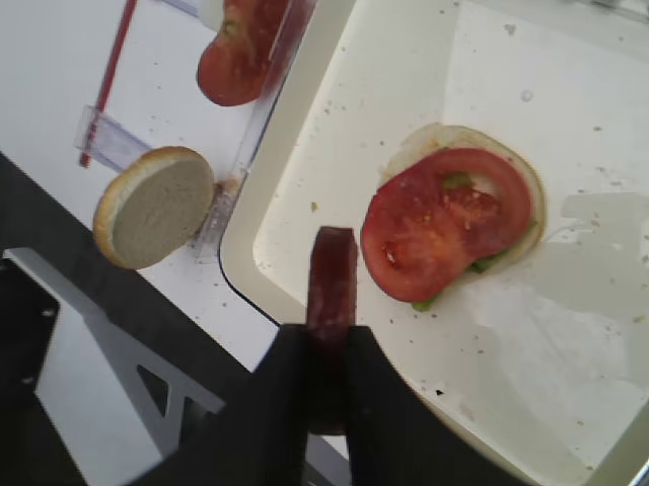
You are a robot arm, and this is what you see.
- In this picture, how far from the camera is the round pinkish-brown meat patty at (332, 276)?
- 11.2 centimeters
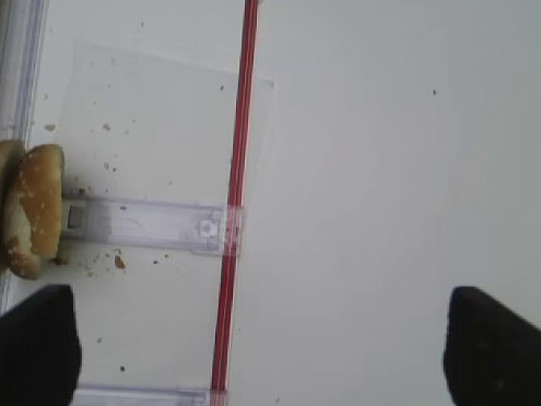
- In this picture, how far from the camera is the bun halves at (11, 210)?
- 31.6 centimeters
